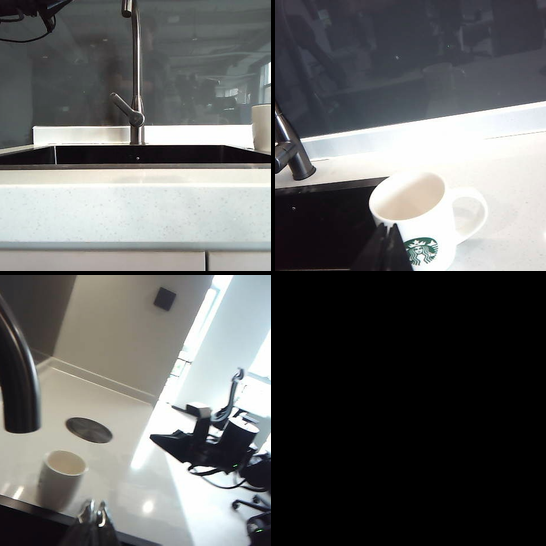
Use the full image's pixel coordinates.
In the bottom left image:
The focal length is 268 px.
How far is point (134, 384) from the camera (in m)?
1.40
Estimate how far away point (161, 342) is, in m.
1.33
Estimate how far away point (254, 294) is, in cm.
351.6
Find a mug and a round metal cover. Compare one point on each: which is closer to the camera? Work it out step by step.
Mug: at (62, 477), depth ~ 49.6 cm
Round metal cover: at (89, 430), depth ~ 89.1 cm
Compare the depths: 49.6 < 89.1
Closer: mug
